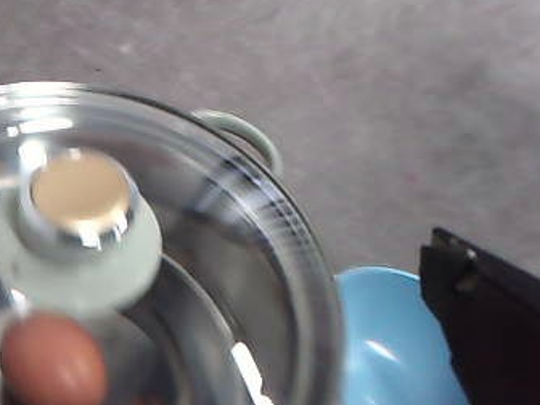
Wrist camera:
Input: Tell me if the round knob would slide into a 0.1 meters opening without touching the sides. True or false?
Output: True
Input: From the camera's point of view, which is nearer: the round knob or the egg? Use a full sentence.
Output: The nearer to the camera, of the round knob and the egg, is the round knob.
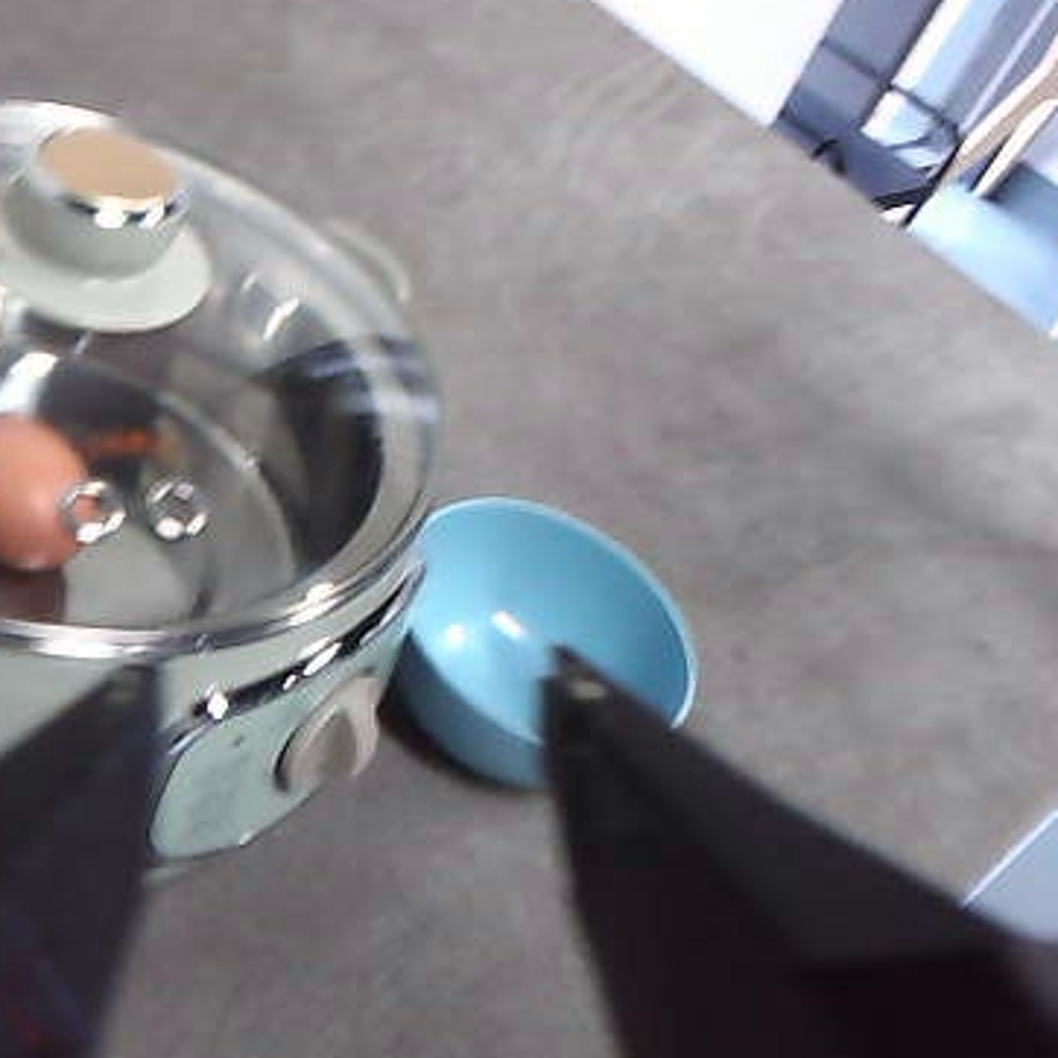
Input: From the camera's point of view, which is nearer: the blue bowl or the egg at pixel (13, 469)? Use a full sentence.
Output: The nearer to the camera, of the blue bowl and the egg at pixel (13, 469), is the egg.
